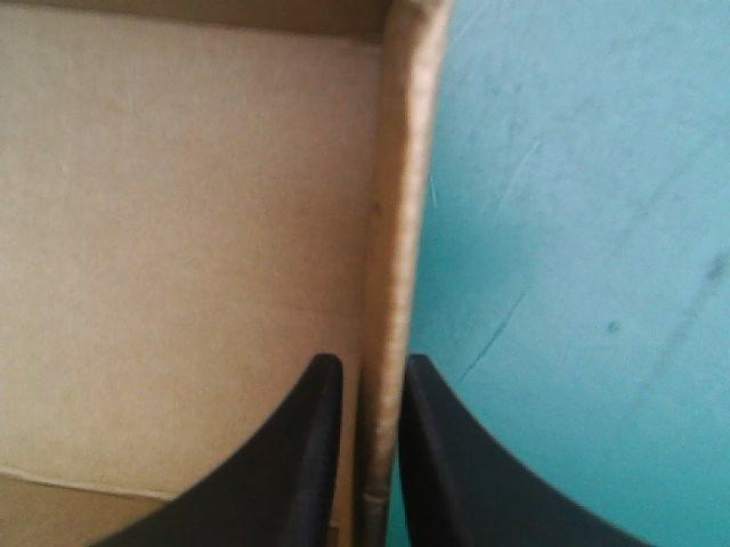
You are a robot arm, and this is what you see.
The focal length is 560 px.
the box at pixel (172, 227) observed depth: 18.2 cm
point (305, 245) depth from viewpoint: 17.7 cm
dist point (142, 409) to the box at pixel (172, 227): 6.4 cm
farther from viewpoint point (142, 409) vs point (229, 520): Point (142, 409)
larger camera distance point (26, 457) or point (720, 107): Point (26, 457)
point (54, 480) camera depth: 19.8 cm
